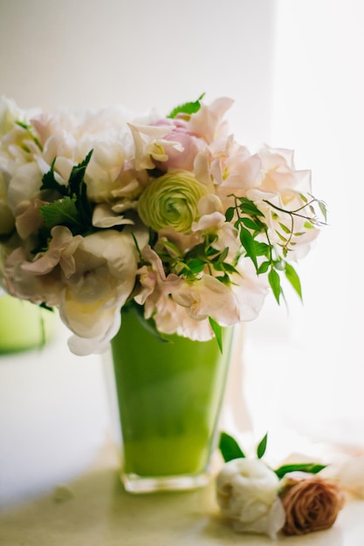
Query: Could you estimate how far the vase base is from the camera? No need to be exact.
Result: ~90 cm
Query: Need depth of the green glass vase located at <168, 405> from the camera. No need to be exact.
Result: ~87 cm
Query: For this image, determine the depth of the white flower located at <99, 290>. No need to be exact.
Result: ~75 cm
